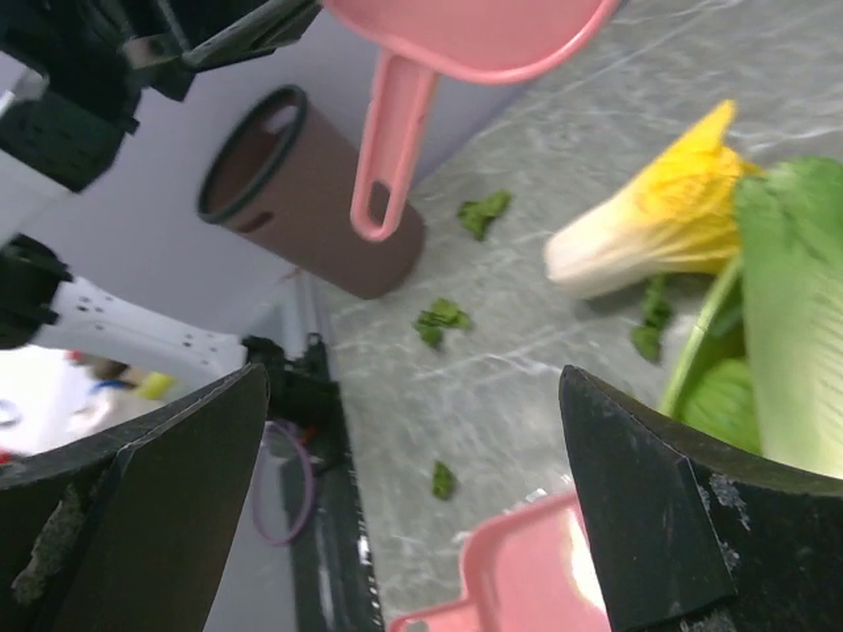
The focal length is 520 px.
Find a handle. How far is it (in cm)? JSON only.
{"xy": [405, 84], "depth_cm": 18.5}
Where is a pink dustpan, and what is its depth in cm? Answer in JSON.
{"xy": [469, 40], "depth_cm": 16.4}
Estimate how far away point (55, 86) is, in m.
0.277
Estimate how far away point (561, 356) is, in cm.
52.3
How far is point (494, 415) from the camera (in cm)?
54.2
